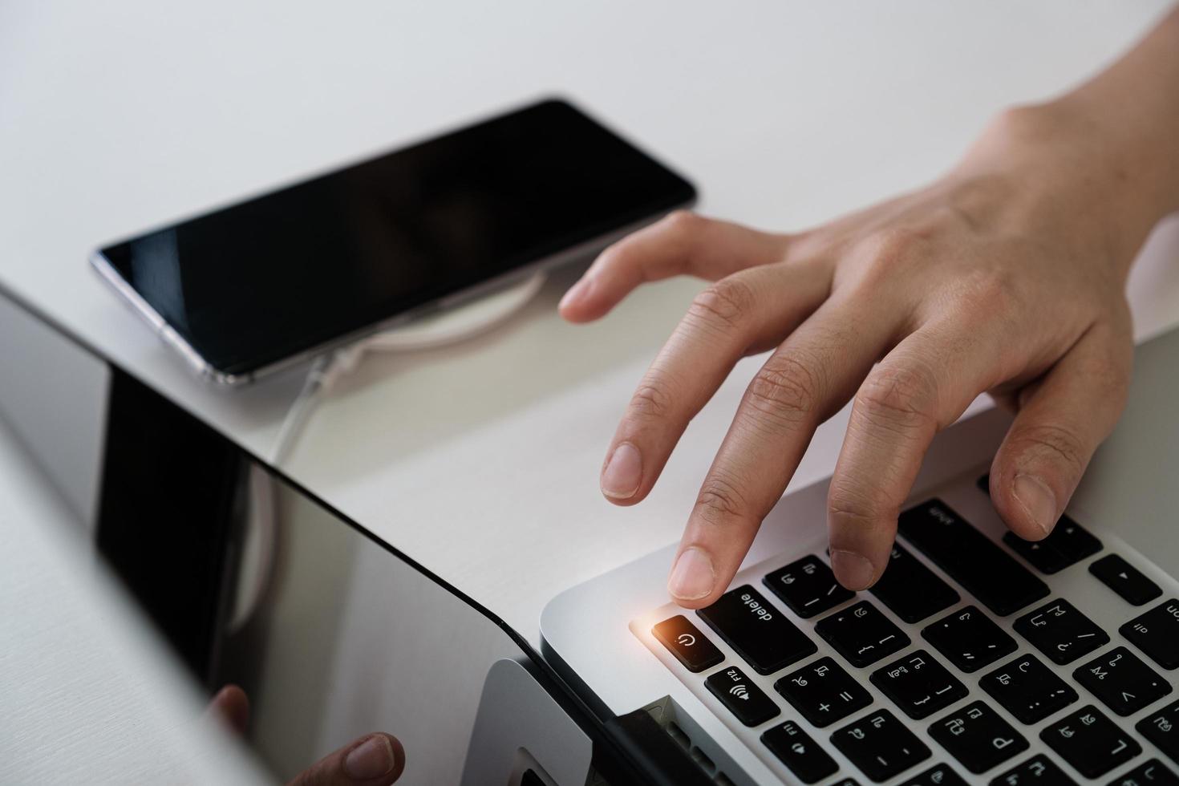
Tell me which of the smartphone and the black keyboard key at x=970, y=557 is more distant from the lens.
The smartphone is further.
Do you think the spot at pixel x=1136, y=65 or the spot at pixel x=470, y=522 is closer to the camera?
The spot at pixel x=470, y=522.
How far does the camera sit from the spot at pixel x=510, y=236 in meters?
About 0.447 meters.
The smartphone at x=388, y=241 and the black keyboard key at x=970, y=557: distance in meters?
Just about 0.171 meters.
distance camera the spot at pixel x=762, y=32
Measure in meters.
0.576 meters, roughly.
